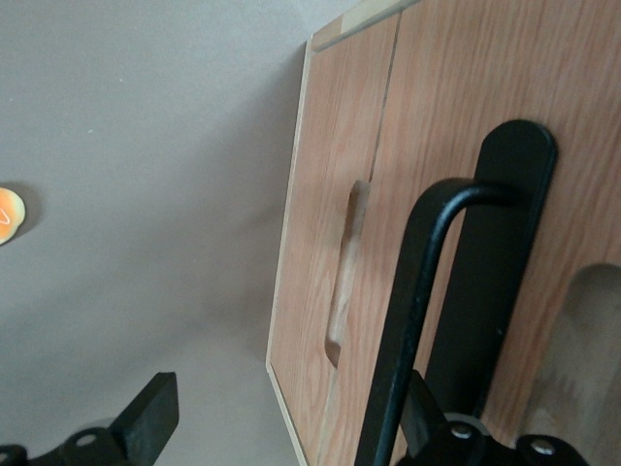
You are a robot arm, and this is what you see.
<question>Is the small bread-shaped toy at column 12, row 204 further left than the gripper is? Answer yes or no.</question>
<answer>Yes</answer>
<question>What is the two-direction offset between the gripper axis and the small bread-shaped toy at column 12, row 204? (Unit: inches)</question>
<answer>Left: 8.5 in, up: 2.3 in.</answer>
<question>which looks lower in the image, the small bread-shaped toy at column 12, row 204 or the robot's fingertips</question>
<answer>The robot's fingertips.</answer>
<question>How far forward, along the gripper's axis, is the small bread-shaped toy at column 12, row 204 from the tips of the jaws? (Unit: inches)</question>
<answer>5.2 in.</answer>
